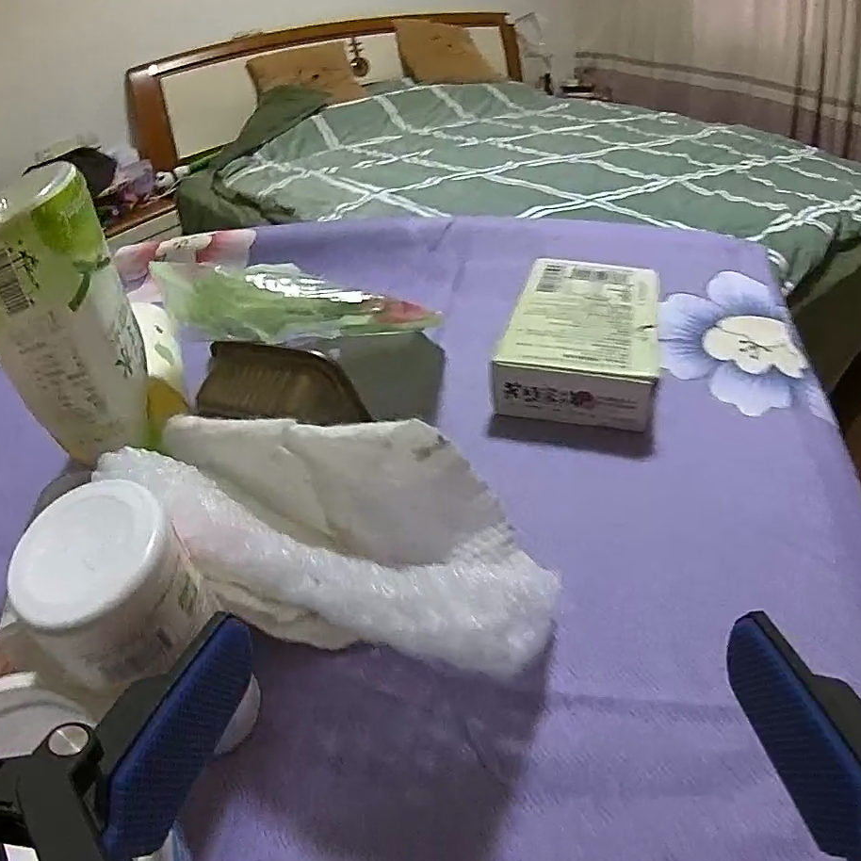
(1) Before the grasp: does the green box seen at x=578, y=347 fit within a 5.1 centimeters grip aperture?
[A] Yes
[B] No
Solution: B
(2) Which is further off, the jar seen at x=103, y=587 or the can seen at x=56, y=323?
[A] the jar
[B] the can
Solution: B
